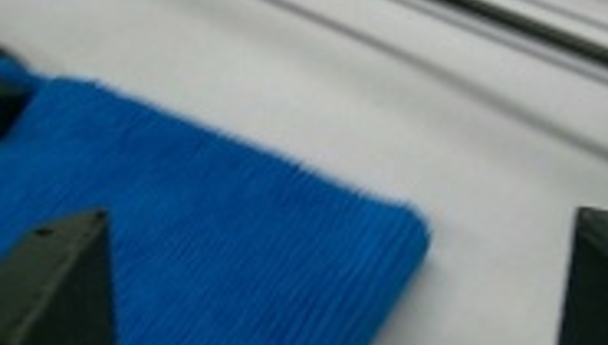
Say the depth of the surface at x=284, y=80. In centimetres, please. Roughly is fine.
21 centimetres from the camera.

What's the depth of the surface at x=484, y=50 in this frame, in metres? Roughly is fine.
Depth: 0.20 metres.

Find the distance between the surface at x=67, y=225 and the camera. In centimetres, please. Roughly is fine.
Roughly 9 centimetres from the viewpoint.

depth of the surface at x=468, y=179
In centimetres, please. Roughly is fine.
That's 17 centimetres.

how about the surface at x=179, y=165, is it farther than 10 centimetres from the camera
yes

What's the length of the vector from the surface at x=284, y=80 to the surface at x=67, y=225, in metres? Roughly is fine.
I get 0.13 metres.

